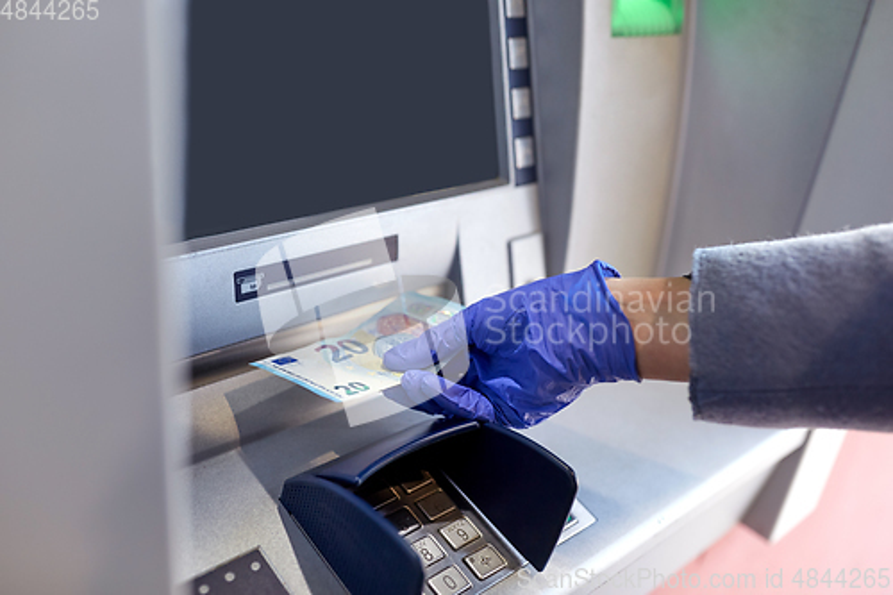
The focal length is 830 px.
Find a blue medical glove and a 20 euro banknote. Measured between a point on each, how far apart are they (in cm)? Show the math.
Blue medical glove: at (520, 352), depth ≈ 49.8 cm
20 euro banknote: at (361, 351), depth ≈ 53.1 cm
Gap in the image plane ≈ 9.9 cm
Depth gap = 53.1 - 49.8 = 3.3 cm
Total distance = √(gap in the image plane² + depth gap²) = √(9.9² + 3.3²) = 10.4 cm
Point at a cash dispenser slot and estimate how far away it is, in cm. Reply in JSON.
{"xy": [311, 268], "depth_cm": 53.5}
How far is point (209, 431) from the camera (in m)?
0.494
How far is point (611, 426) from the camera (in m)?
0.572
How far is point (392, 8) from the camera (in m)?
0.552
